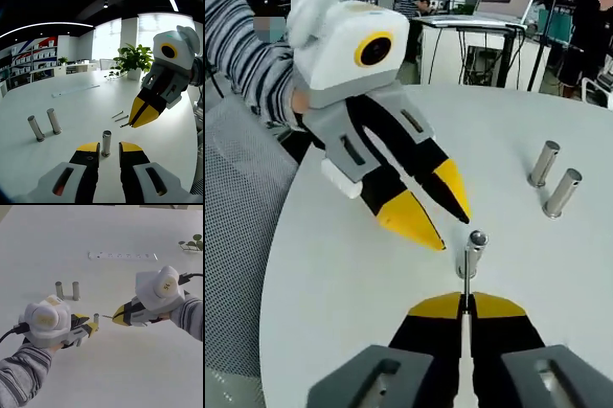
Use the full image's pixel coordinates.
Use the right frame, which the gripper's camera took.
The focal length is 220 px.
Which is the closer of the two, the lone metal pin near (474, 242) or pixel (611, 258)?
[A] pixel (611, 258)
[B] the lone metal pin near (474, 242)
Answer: B
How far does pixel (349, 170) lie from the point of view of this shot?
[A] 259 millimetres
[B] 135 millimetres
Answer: B
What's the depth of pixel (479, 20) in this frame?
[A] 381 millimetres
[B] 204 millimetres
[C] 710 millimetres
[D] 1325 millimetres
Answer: A
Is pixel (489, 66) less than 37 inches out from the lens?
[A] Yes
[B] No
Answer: B
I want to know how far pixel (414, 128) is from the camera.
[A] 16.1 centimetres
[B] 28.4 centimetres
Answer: A
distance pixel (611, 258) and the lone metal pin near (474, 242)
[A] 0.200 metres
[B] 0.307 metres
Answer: A
